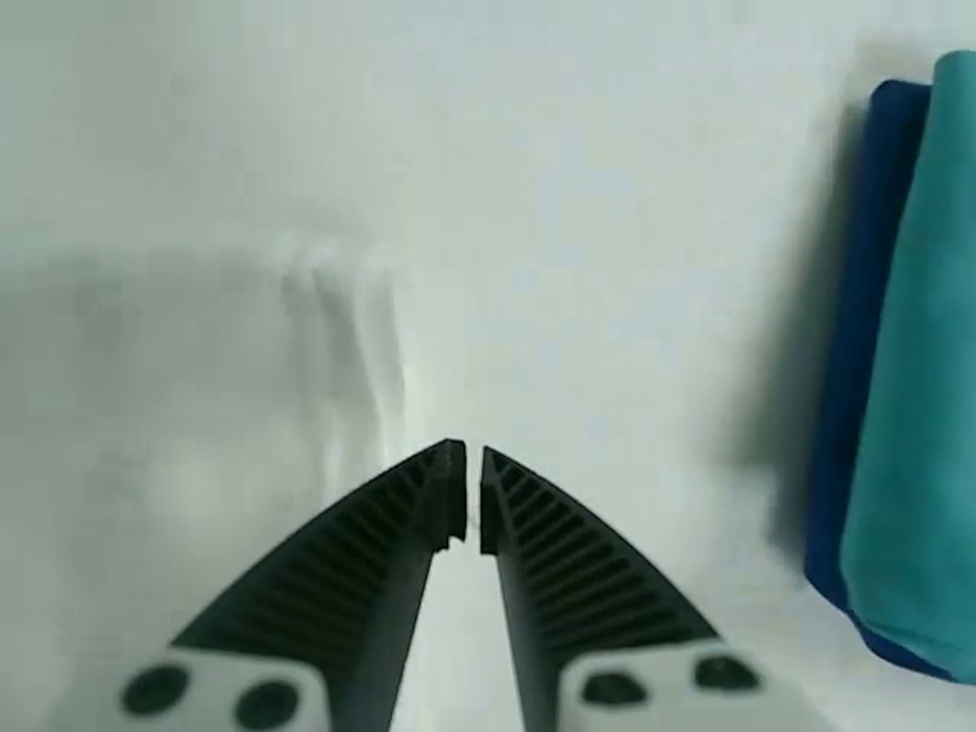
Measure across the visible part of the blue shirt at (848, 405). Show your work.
Actual span ≈ 12.7 cm
Endpoints: (818, 590), (901, 82)
Span in pixels = √((901 − 818)² + (590 − 82)²) = 515 px
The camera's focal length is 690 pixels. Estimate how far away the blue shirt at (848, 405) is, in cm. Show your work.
Distance = focal length × actual span / span in pixels = 690 × 12.7 / 515 = 17.0 cm
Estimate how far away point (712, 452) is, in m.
0.18
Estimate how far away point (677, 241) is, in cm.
18.0
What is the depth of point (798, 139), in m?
0.18
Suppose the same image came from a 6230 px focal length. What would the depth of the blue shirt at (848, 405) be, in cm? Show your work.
Distance = focal length × actual span / span in pixels = 6230 × 12.7 / 515 = 153.6 cm
